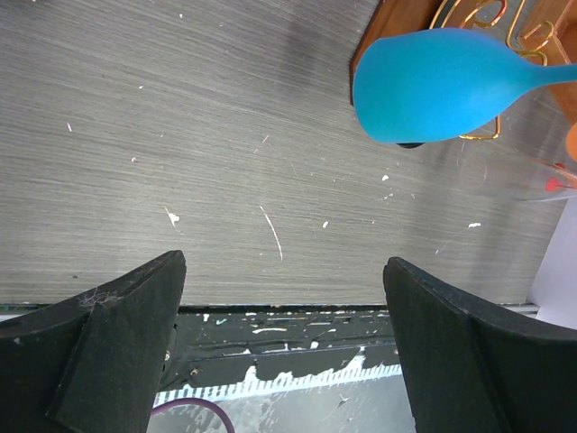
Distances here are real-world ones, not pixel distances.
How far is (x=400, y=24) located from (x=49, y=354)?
1.501 feet

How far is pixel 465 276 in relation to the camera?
635 millimetres

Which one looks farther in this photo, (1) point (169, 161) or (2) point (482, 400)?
(1) point (169, 161)

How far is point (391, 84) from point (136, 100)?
221 mm

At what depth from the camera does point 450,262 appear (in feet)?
1.98

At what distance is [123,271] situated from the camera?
0.36 m

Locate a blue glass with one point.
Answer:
[442,86]

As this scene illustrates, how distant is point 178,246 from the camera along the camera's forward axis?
375 mm

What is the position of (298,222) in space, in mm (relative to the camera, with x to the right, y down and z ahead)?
(12, 5, 435)

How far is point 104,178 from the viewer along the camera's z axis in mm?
323

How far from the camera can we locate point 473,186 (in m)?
0.57

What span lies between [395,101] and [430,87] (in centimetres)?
2.6

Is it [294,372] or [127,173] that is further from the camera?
[294,372]

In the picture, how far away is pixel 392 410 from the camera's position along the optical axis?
0.65m

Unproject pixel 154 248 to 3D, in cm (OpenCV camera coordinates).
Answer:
(-13.8, 3.1, 36.4)

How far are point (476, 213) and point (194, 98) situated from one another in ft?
1.62

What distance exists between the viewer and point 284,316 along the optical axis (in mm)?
468

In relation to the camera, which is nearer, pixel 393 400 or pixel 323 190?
pixel 323 190
